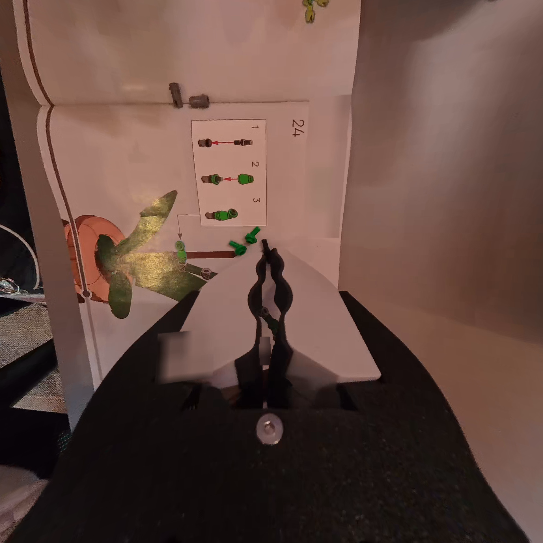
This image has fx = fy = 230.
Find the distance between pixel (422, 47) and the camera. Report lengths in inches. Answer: 4.7 in
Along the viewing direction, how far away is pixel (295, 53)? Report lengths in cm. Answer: 12.2 cm
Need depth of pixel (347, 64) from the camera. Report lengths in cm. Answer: 12.2 cm
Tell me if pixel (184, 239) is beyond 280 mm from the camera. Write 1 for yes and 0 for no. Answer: 0
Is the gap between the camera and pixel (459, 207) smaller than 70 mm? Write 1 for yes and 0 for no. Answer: 0
